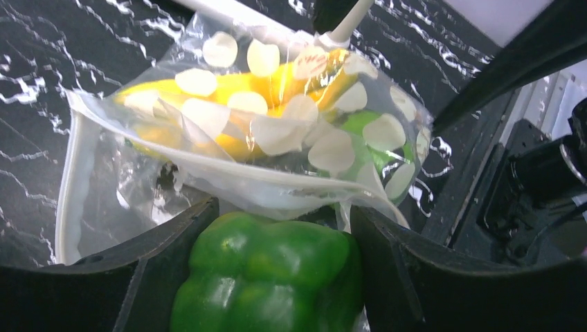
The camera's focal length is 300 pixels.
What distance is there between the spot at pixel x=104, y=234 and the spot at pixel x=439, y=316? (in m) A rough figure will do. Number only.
0.20

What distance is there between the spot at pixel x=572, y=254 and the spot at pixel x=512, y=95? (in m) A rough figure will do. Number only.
0.23

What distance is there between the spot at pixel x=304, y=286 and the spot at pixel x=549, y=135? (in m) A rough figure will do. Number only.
0.49

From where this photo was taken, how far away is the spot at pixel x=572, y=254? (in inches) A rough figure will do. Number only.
13

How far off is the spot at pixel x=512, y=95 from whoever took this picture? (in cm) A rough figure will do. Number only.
43

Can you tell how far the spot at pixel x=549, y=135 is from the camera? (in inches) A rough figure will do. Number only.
16

